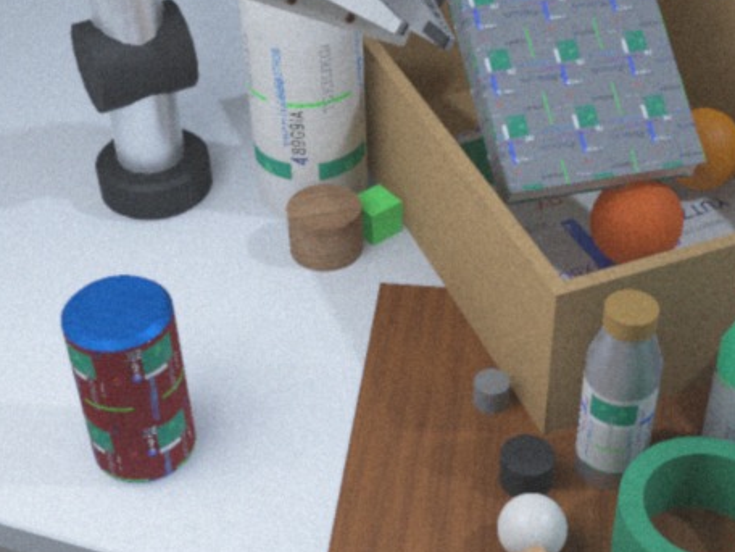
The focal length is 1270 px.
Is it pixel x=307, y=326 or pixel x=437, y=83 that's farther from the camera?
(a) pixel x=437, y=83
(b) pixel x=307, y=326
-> (a)
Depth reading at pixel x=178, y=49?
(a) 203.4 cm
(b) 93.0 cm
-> (b)
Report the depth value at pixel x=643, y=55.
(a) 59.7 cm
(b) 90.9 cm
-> (b)
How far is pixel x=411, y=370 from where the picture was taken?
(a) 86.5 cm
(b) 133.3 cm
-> (a)
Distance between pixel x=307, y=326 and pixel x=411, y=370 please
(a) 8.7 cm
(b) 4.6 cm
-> (a)
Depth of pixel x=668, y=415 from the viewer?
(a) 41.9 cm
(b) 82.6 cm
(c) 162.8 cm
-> (b)
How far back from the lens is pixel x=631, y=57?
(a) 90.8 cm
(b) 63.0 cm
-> (a)
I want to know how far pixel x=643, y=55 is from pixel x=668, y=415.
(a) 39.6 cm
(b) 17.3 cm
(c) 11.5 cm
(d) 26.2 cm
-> (d)
